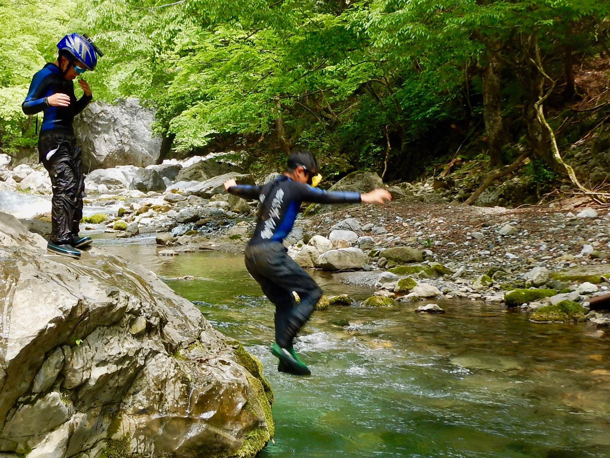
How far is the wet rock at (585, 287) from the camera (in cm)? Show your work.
Endpoints: (576, 290), (597, 286)
Physical size: about 33.8 cm
Size in pixels = sqrt((597 - 576)^2 + (290 - 286)^2) = 21 px
Focal length: about 500 px
Depth = focal length * physical size / size in pixels = 500 * 33.8 / 21 = 804.8 cm
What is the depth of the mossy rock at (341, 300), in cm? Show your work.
Endpoints: (328, 300), (352, 299)
Physical size: about 40.0 cm
Size in pixels = sqrt((352 - 328)^2 + (300 - 299)^2) = 24 px
Depth = focal length * physical size / size in pixels = 500 * 40.0 / 24 = 833.3 cm
